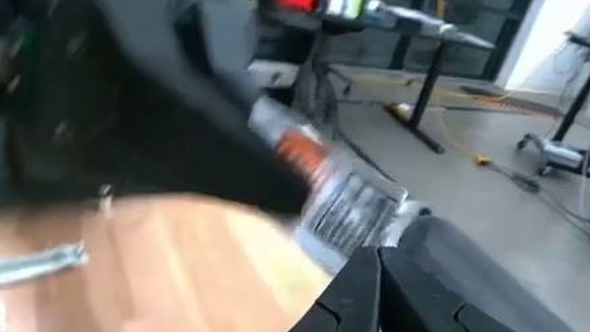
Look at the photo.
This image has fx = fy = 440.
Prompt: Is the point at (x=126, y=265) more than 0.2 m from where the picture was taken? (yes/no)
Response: yes

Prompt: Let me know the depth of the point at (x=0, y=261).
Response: 0.39 m

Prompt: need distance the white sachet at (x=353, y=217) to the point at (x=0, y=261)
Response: 0.39 m

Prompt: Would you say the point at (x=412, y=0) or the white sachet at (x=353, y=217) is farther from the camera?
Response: the point at (x=412, y=0)

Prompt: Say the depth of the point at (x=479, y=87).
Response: 4.37 m

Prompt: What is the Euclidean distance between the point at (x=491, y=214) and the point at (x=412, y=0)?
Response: 2.12 m

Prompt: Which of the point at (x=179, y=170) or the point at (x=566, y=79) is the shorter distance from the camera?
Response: the point at (x=179, y=170)

